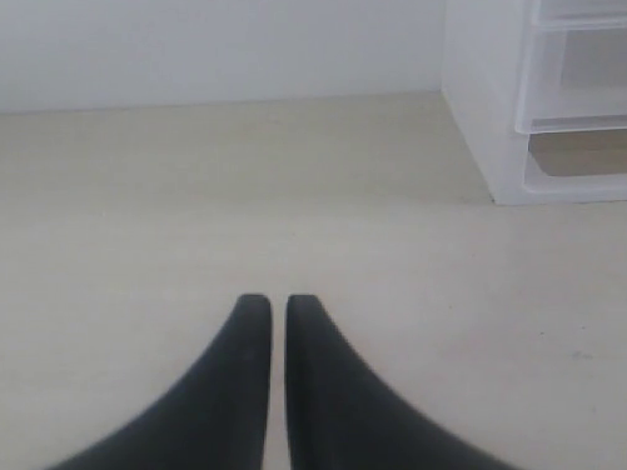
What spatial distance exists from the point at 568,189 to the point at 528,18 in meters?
0.13

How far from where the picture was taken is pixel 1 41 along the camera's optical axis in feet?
1.86

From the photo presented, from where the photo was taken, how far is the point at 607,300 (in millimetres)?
355

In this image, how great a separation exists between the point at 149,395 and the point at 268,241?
137 millimetres

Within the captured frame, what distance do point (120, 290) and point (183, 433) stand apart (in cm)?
32.8

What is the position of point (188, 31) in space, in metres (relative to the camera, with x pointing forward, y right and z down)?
(0.563, -0.117, -0.190)

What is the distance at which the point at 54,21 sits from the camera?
1.822 feet

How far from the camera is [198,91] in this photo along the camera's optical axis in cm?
59.8

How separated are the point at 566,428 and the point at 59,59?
523mm

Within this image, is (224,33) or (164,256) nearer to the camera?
(164,256)

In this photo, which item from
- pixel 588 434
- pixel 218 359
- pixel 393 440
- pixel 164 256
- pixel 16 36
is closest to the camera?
pixel 393 440

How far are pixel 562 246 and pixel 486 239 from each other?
0.147 ft

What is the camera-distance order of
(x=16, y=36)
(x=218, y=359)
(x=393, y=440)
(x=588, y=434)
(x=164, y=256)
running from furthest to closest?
(x=16, y=36) > (x=164, y=256) > (x=588, y=434) > (x=218, y=359) > (x=393, y=440)

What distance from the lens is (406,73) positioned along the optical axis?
594mm

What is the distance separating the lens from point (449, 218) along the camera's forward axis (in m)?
0.43

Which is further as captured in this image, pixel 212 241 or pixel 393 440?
pixel 212 241

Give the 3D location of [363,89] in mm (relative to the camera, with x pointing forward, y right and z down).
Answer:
(602, 49, -144)

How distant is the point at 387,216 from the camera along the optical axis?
1.416ft

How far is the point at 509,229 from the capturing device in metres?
0.41

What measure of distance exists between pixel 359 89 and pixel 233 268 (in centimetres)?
28.4

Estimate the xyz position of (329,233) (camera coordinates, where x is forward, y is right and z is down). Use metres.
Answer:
(0.418, 0.011, -0.001)

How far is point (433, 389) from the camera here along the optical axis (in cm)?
31.0

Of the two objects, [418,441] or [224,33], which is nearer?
[418,441]
